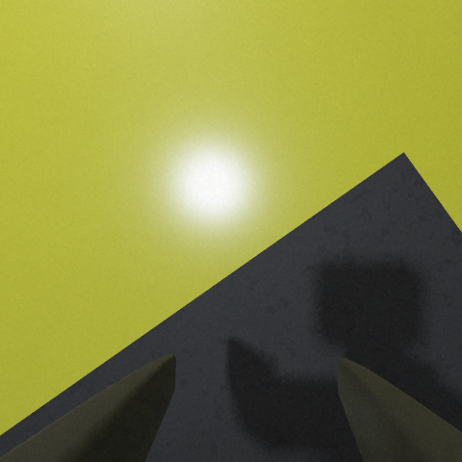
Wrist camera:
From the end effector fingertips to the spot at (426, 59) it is 207 mm.
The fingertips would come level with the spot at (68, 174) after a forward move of 80 mm.
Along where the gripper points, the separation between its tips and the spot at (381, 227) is 72 mm.
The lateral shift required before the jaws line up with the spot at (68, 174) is 122 mm to the left.
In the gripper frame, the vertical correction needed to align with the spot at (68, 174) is 94 mm up.
